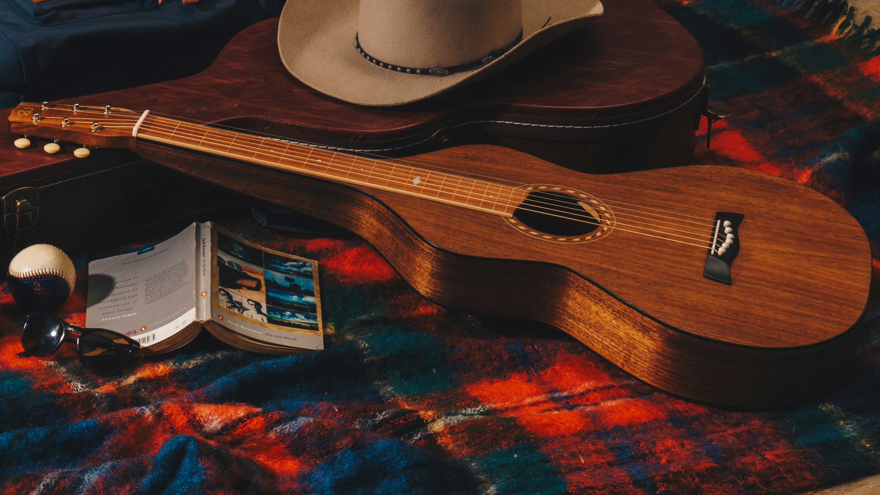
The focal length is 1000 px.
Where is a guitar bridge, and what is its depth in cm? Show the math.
Pixel: (722, 246)
Opposite edges: (715, 280), (729, 213)
Apparent size = √((729 - 715)² + (280 - 213)²) = 68 px
True size ≈ 6.9 cm
Distance from the camera = focal length · true size / apparent size = 1000 · 6.9 / 68 = 101.5 cm
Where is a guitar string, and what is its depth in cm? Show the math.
Pixel: (452, 195)
Opposite edges: (83, 110), (716, 237)
Apparent size = √((716 - 83)² + (237 - 110)²) = 646 px
True size ≈ 72.2 cm
Distance from the camera = focal length · true size / apparent size = 1000 · 72.2 / 646 = 111.8 cm
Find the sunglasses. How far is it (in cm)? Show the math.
Pixel: (86, 340)
Opposite edges: (21, 329), (138, 353)
Apparent size = √((138 - 21)² + (353 - 329)²) = 119 px
True size ≈ 12.3 cm
Distance from the camera = focal length · true size / apparent size = 1000 · 12.3 / 119 = 103.4 cm
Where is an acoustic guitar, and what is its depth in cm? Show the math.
Pixel: (564, 244)
Opposite edges: (16, 108), (854, 318)
Apparent size = √((854 - 16)² + (318 - 108)²) = 864 px
True size ≈ 89.7 cm
Distance from the camera = focal length · true size / apparent size = 1000 · 89.7 / 864 = 103.8 cm
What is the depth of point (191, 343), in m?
1.079
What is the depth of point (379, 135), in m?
1.127
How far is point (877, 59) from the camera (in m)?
1.420
